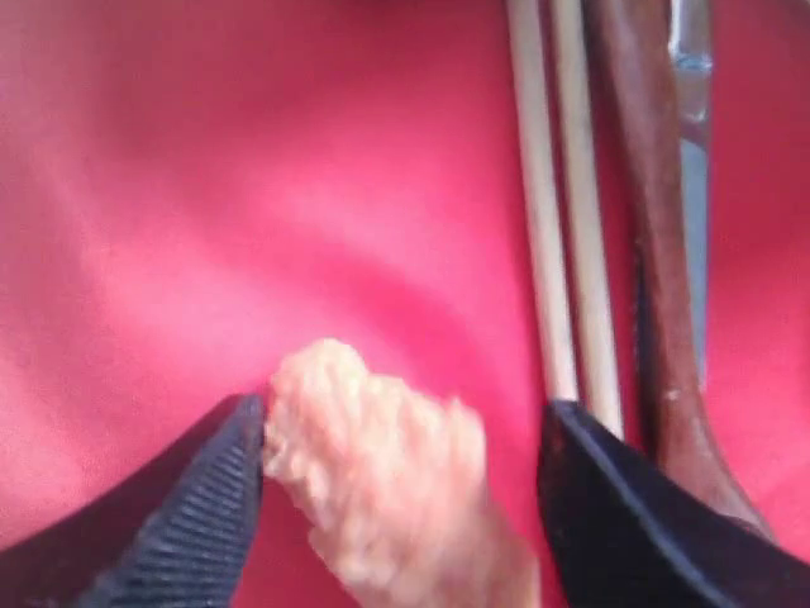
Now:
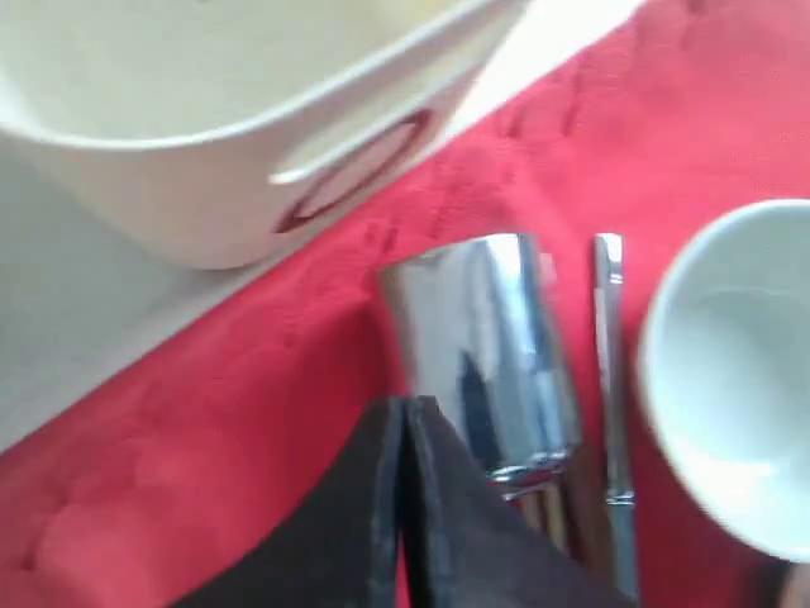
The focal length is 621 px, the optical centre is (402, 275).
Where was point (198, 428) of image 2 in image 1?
out of view
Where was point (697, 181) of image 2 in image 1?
out of view
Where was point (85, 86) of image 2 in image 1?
out of view
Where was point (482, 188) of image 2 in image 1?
out of view
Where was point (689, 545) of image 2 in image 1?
[793, 150]
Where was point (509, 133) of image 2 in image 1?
out of view
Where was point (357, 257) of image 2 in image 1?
out of view
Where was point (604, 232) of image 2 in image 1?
out of view
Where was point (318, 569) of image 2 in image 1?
on the gripper
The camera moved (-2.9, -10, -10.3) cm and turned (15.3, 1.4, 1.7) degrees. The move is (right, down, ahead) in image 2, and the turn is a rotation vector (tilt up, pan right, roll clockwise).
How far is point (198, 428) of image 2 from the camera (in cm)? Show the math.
Same point in image 1: out of view, so can't triangulate
Depth ≈ 23.0 cm
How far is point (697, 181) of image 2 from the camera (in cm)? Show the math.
Same point in image 1: out of view, so can't triangulate
Depth ≈ 29.0 cm
